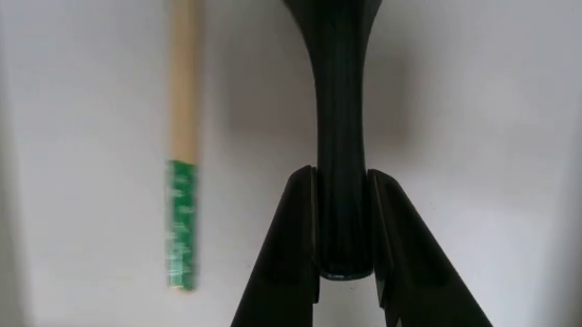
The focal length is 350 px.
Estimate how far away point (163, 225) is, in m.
0.211
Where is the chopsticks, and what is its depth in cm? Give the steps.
Location: (183, 158)
Edge pixels: (168, 145), (198, 145)
Span in pixels = 198 - 168 = 30 px
Actual span: about 1.7 cm
Distance = focal length * actual span / span in pixels = 350 * 1.7 / 30 = 19.8 cm
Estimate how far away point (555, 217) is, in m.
0.193
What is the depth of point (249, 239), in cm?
20.9
